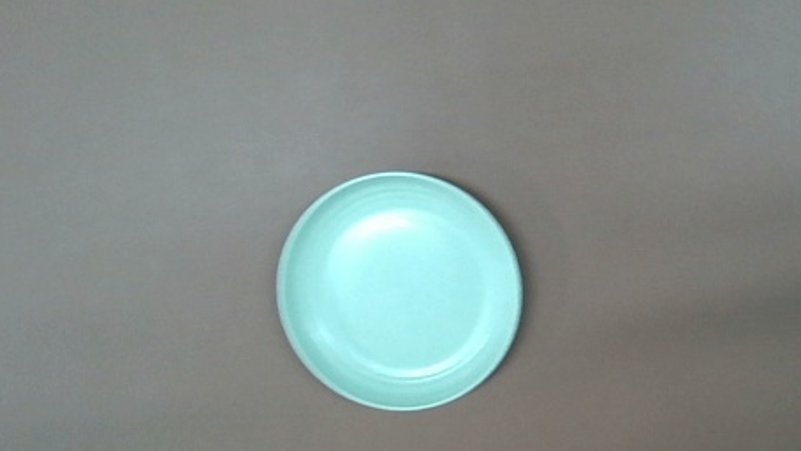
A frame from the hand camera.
Prompt: Ignore everything else; how wide is the plate @ (396, 265)?
Response: 0.202 m

Prompt: What is the depth value of the plate @ (396, 265)?
Response: 0.576 m

